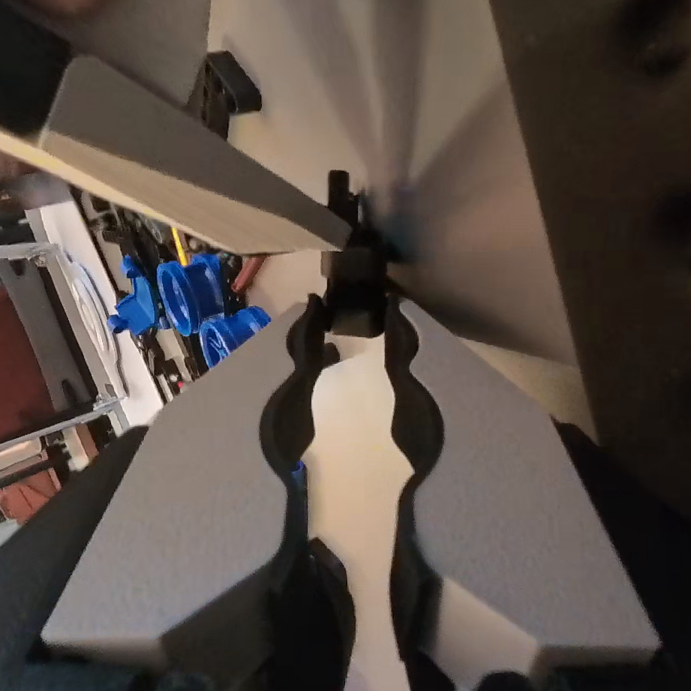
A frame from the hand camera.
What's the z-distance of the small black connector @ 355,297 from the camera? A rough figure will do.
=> Around 14 cm
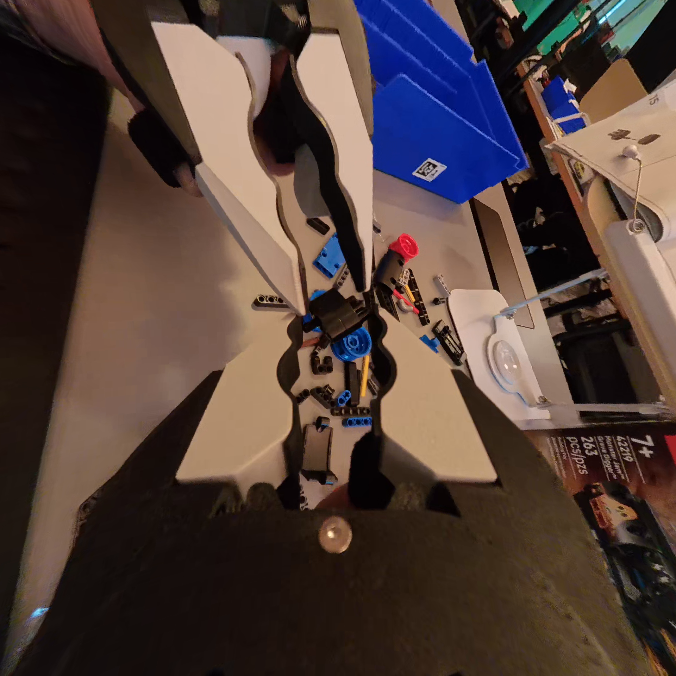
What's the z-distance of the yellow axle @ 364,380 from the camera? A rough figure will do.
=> Around 25 cm
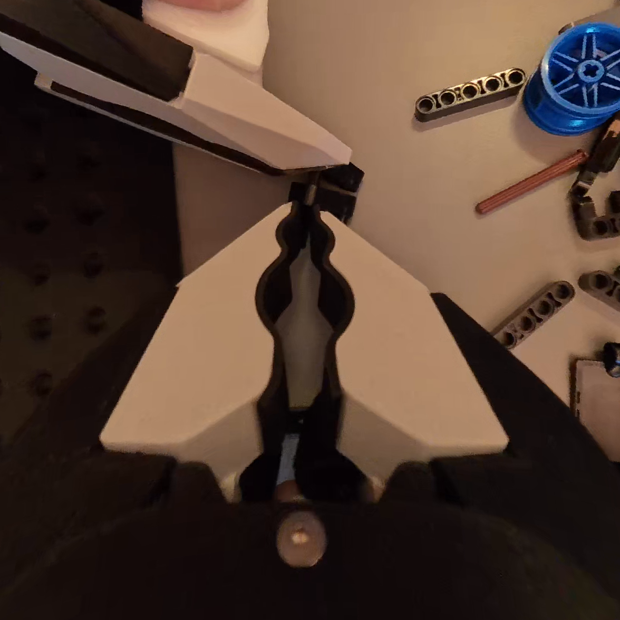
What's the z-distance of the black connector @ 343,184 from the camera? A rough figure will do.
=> Around 15 cm
